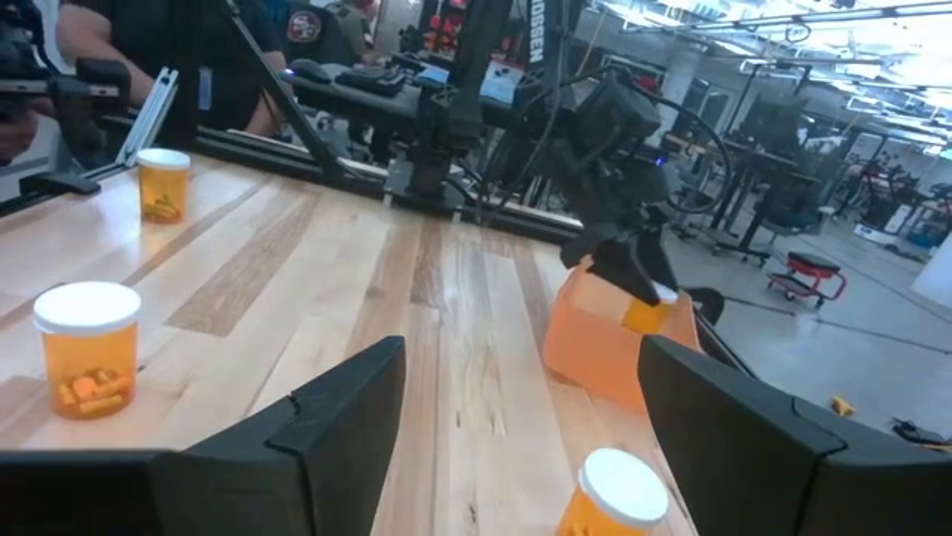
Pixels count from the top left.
forward reach from fingertips to the pill bottle located at <84, 311> (centimeters) = 13.2
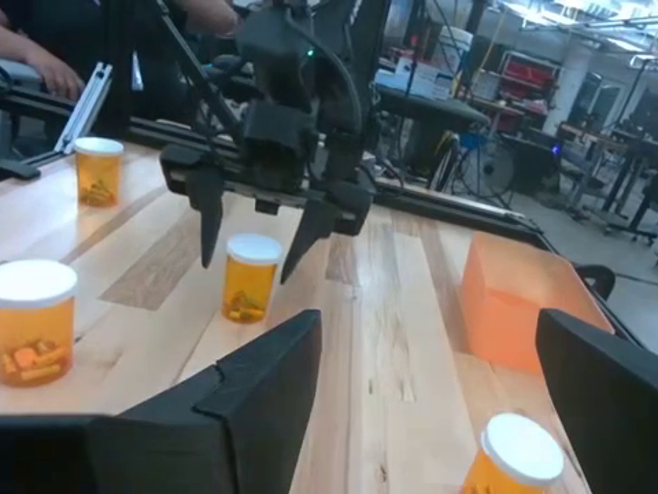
forward reach from fingertips to the pill bottle located at <28, 287> (centimeters) = 13.2
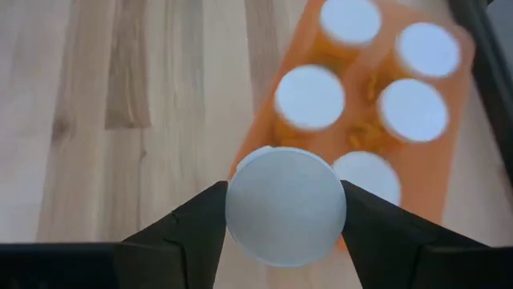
forward reach from fingertips to the orange basket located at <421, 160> (centimeters) = 12.3
